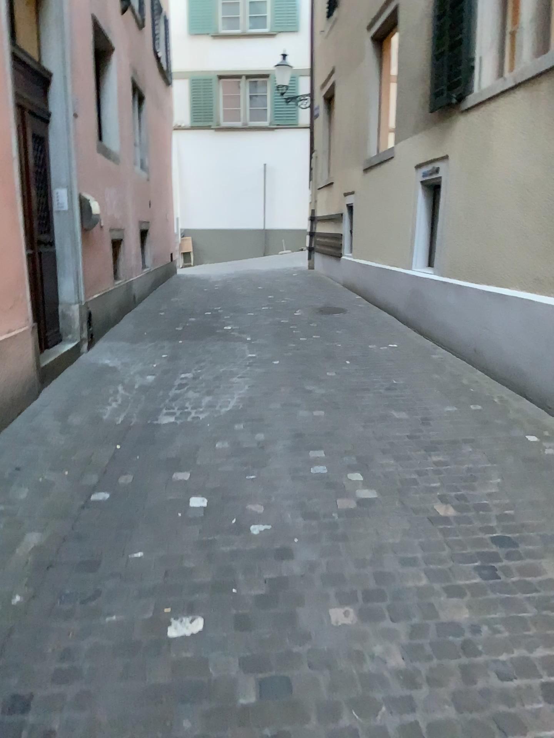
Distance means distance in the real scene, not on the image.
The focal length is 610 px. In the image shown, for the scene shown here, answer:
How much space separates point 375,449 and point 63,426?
1992 mm

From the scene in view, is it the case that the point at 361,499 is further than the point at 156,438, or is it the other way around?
the point at 156,438

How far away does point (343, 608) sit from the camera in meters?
2.23

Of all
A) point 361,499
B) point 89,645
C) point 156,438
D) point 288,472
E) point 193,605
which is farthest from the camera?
point 156,438

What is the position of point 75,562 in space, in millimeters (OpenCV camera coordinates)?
(-832, 834, 2539)

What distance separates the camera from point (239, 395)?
15.5ft

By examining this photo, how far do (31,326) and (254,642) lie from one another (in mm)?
2991

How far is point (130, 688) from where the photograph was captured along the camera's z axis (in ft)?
6.13

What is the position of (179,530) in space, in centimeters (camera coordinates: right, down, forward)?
(-44, 77, 279)

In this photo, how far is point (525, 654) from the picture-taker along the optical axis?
2.00m

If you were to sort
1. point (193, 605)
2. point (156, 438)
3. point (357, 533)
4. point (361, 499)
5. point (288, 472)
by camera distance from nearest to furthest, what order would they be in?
point (193, 605) < point (357, 533) < point (361, 499) < point (288, 472) < point (156, 438)

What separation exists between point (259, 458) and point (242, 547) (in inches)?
37.8

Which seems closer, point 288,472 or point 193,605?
point 193,605

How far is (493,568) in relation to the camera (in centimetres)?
246

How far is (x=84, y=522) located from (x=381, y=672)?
61.0 inches

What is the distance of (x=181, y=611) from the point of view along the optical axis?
7.31 ft

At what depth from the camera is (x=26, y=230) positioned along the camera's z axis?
4.22 metres

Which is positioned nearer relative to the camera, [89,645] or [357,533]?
[89,645]

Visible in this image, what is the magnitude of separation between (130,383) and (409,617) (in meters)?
3.30

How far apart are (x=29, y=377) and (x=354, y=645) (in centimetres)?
295

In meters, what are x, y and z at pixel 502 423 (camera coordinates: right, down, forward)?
(1.50, 0.42, 4.07)

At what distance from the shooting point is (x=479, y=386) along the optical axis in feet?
16.2

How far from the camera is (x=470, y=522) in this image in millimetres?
2816
